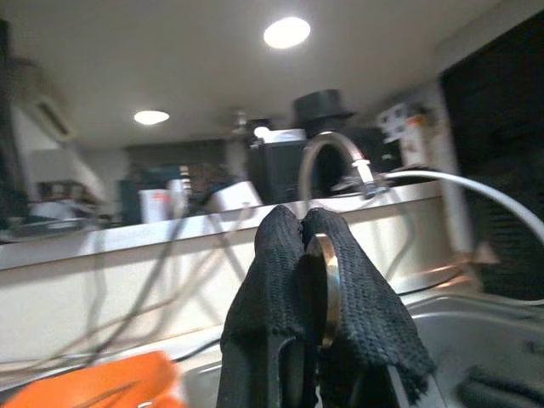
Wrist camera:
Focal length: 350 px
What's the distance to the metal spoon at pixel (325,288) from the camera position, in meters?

0.063

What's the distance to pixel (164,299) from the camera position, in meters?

0.600

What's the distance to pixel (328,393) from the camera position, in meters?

0.061

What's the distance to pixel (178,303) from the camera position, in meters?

0.611

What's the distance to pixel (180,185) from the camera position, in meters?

0.618

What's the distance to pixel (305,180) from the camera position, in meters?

0.633

